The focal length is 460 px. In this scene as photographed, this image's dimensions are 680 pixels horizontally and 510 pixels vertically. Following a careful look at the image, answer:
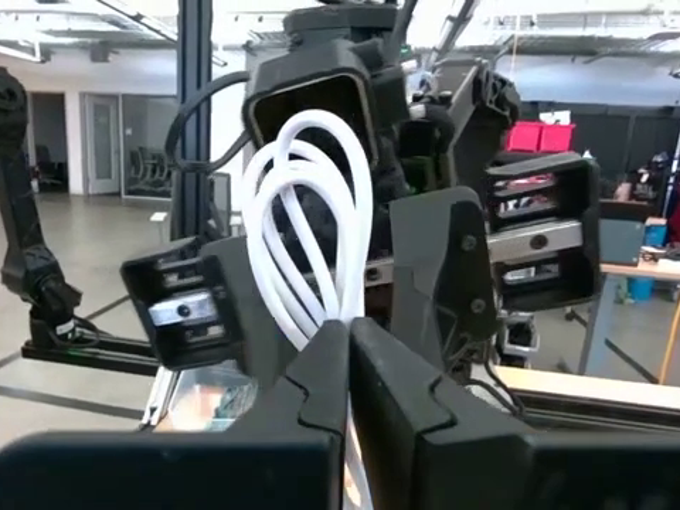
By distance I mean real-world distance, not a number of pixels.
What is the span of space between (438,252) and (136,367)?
2.110ft

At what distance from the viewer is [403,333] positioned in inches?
5.21

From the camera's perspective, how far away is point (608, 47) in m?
4.833

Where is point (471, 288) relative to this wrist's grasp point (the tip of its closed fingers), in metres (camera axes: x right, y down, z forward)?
(0.045, -0.007, 0.056)

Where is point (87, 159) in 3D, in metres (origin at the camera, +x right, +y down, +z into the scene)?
(-2.920, -1.104, 5.030)

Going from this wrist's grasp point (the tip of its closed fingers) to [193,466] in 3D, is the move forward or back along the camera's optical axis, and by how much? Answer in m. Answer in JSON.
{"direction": "back", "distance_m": 0.076}

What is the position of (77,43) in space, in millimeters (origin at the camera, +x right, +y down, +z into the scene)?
(-2900, -2340, 4791)

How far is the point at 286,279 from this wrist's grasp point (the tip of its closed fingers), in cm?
1.9

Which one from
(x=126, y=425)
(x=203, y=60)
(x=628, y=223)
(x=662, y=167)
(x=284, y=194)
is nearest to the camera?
(x=284, y=194)

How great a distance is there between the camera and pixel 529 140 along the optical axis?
220.7 cm

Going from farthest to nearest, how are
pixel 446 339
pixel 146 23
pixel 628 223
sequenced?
1. pixel 146 23
2. pixel 628 223
3. pixel 446 339

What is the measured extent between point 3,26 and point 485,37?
5.092 meters

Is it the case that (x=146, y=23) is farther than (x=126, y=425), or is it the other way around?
(x=146, y=23)

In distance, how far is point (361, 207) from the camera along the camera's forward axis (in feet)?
0.369

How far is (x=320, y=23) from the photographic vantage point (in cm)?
21.9

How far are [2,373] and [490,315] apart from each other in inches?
112.05

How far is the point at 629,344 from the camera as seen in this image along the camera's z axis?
3.326m

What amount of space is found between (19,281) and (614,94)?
5.602 meters

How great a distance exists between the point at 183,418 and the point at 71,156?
5393 mm

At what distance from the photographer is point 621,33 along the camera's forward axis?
470.0 cm

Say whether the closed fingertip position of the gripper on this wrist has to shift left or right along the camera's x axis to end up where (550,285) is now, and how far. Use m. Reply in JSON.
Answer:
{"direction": "right", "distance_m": 0.082}

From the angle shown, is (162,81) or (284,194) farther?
(162,81)

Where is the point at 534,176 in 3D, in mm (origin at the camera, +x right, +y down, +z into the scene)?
(70, -29, 174)

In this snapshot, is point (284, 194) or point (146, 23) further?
point (146, 23)

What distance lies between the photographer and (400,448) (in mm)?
67

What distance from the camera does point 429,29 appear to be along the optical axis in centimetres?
438.4

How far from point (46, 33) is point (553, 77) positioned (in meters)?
5.433
